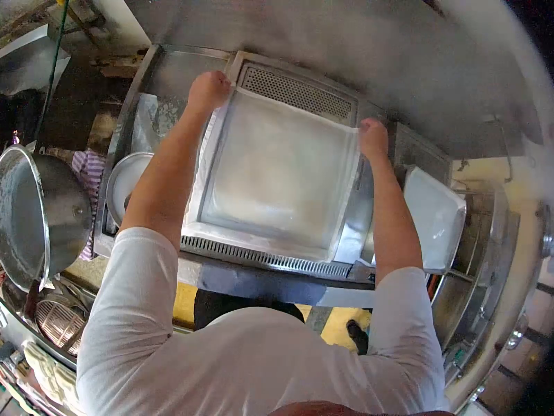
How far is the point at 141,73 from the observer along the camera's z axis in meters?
0.460

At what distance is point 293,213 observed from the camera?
55.3 centimetres

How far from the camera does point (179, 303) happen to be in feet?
4.356

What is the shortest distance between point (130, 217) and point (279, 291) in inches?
18.54

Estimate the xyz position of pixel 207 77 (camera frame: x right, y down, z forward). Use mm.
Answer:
(-142, -284, 380)

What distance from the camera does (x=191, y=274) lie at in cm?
54.8

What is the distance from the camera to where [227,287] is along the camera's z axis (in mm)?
561

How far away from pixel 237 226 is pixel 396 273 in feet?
1.174

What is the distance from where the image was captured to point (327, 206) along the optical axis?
0.571 m

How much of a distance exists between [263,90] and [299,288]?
22.72 inches

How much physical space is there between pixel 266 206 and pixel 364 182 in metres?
0.379

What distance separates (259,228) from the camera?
514mm

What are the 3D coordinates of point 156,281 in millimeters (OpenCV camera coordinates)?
(-129, 81, 194)

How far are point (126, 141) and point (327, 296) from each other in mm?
804

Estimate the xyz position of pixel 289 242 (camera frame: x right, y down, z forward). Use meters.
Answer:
(0.033, 0.088, 0.547)

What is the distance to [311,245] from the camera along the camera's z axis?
567 millimetres

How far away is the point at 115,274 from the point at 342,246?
0.677 m

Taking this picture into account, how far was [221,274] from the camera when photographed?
21.93 inches
